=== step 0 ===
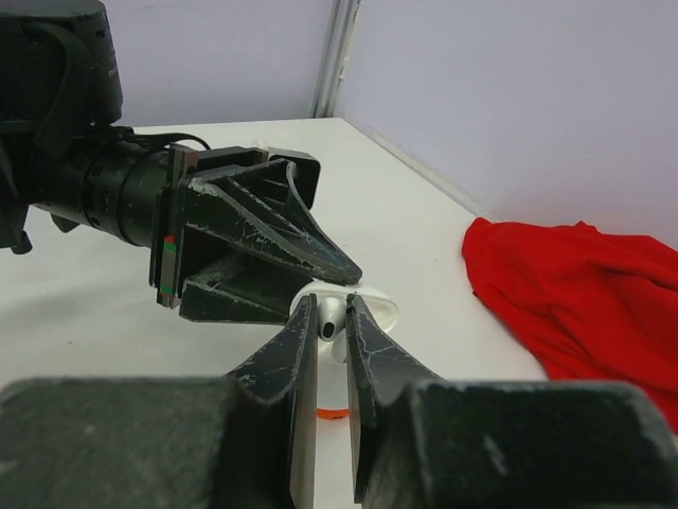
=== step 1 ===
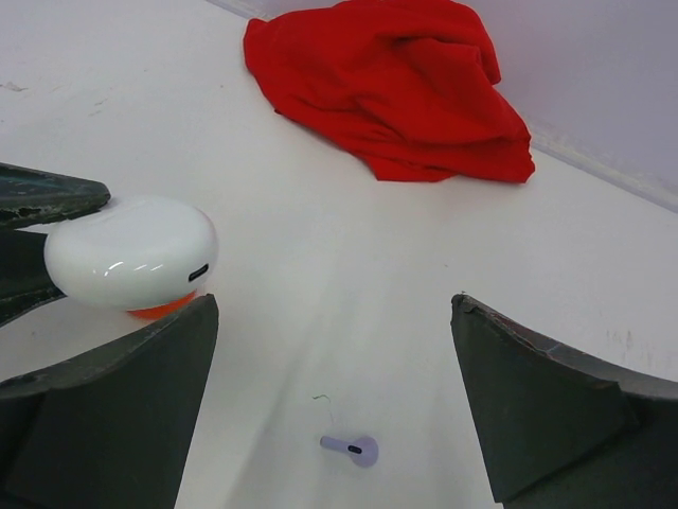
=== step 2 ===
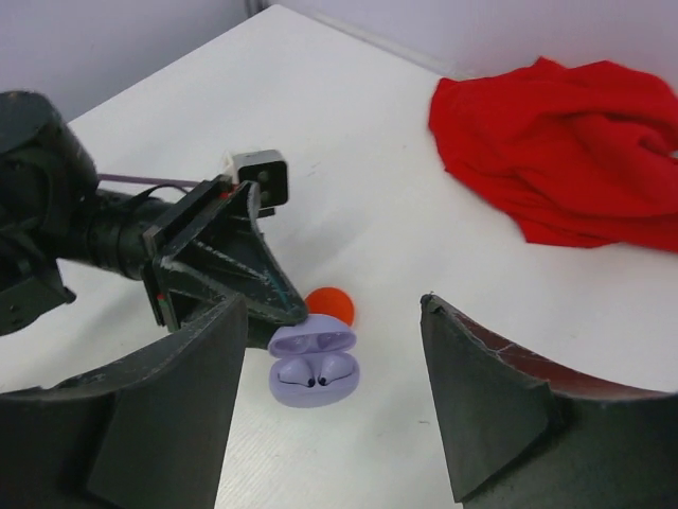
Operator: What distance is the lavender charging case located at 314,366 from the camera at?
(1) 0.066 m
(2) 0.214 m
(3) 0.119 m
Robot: 2
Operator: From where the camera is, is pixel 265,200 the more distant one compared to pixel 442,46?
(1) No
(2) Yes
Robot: 1
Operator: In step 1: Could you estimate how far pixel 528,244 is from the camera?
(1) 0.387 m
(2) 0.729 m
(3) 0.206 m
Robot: 1
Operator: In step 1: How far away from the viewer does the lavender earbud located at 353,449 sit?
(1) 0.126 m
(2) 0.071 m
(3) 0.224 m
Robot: 3
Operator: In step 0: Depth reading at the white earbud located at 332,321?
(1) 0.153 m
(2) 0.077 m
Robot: 1
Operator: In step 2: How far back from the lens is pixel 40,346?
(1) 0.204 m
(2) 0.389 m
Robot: 2
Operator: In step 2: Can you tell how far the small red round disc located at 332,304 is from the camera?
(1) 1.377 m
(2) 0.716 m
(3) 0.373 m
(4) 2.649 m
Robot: 3
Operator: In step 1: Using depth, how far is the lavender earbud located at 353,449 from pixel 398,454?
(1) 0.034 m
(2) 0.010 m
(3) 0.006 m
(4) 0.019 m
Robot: 1
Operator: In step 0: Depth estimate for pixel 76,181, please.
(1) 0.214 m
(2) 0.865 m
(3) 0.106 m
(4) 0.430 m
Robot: 1
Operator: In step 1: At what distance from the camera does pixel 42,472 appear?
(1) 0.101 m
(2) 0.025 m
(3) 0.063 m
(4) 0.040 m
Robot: 3
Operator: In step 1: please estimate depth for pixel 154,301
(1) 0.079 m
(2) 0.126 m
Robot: 2
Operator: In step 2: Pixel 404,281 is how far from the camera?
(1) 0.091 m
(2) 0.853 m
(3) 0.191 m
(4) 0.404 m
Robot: 4
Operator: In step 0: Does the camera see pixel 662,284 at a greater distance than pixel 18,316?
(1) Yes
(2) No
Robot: 1
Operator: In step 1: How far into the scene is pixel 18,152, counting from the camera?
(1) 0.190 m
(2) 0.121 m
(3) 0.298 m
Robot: 3
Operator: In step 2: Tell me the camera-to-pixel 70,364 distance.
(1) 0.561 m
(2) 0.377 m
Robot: 2
